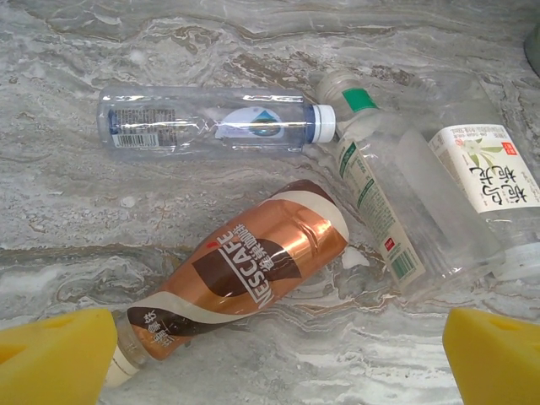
Query: Estimate the camera's range to the copper-labelled plastic bottle at (253, 270).
Result: ~7.2in
Query: please estimate depth for the white-labelled bottle at (485, 169)
Result: ~10.1in
Query: If I'm looking through this camera, how far away is the green-capped bottle at (375, 202)?
Result: ~9.2in
Query: how far away is the blue label at (253, 123) from the camera in this shot
Result: ~10.1in
Query: Compute the depth of pixel (273, 56) in camera coordinates.
Result: ~14.4in
Query: Can you tell if pixel (116, 185) is more than 13in away from the camera?
Result: no
